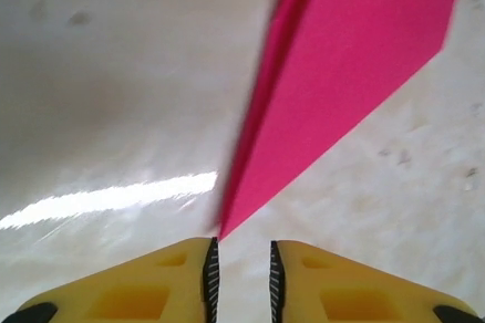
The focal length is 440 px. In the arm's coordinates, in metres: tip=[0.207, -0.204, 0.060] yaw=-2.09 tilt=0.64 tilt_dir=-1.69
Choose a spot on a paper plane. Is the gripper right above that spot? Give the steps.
Paper plane: pixel (349, 53)
Spot straight below the gripper: (155, 184)
Error right in the picture ≈ 0.076 m
Error up in the picture ≈ 0.036 m
Picture right, in the arm's axes = (cos(yaw), sin(yaw)) = (cos(-2.09), sin(-2.09)) = (-0.496, -0.868)
Picture up, in the arm's axes = (-sin(yaw), cos(yaw)) = (0.868, -0.496)
Move = error right · picture right + error up · picture up = 0.076 · (-0.496, -0.868) + 0.036 · (0.868, -0.496) = (-0.006, -0.084) m
New position = tip + move = (0.207, -0.204) + (-0.006, -0.084) = (0.201, -0.288) m
Distance to move = √((-0.006)² + (-0.084)²) = 0.084 m
Lined up (within 0.02 m)? 0.084 ≥ 0.02, so no
